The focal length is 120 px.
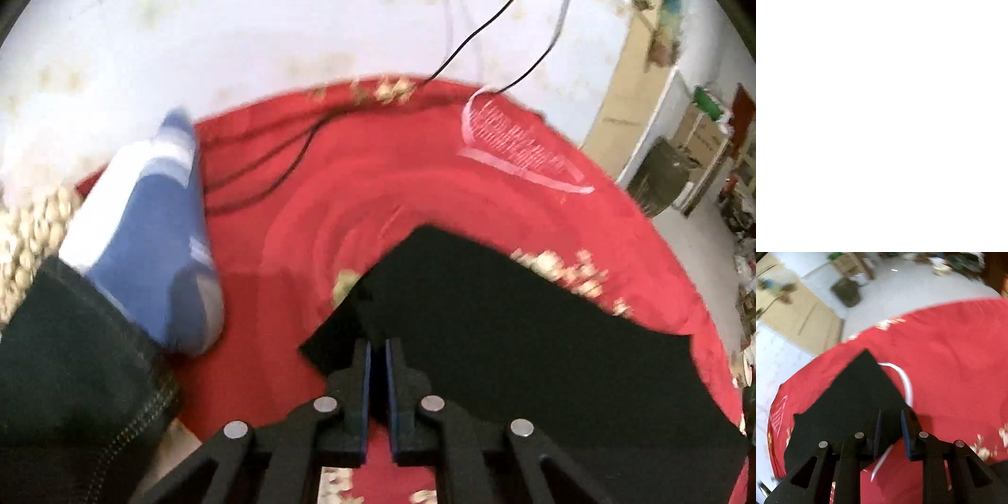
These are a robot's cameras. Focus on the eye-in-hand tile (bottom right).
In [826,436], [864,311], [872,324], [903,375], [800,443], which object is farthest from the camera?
[864,311]

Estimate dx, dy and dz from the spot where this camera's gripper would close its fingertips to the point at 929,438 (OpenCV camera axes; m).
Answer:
(0.022, 0.000, -0.060)

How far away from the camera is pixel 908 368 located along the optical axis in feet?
0.692

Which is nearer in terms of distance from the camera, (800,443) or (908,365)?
(908,365)

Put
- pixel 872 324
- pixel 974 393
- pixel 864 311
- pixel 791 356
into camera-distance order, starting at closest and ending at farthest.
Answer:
pixel 974 393 < pixel 791 356 < pixel 872 324 < pixel 864 311

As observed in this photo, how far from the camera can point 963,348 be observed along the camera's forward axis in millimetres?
180

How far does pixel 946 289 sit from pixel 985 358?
1488 mm

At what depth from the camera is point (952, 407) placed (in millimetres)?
157

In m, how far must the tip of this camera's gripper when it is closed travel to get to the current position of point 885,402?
0.060

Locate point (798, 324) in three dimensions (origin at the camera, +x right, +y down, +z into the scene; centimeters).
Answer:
(-77.9, -48.8, 81.1)

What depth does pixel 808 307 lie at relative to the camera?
935 mm

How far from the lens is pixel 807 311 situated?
0.931 meters

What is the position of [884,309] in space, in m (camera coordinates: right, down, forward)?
(0.014, -0.821, 1.258)

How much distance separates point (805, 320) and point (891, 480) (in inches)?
52.02

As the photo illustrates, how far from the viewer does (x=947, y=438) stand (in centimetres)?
14.4

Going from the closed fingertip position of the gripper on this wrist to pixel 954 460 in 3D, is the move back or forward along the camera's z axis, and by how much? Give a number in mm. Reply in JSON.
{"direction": "back", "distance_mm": 80}

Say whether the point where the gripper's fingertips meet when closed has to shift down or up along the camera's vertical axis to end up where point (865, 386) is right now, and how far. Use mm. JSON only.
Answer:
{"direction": "up", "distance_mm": 27}

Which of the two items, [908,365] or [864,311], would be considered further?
[864,311]

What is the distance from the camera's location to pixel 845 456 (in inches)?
2.12

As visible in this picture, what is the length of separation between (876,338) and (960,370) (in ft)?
0.674

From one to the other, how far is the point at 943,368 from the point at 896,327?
156 millimetres

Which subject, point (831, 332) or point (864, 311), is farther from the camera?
point (864, 311)

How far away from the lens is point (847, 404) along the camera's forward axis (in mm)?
224

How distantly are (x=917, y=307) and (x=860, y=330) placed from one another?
0.691 m

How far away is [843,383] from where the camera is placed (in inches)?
9.73

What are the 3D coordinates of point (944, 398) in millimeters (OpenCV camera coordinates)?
(98, 31, 168)

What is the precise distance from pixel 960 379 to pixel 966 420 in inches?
2.67
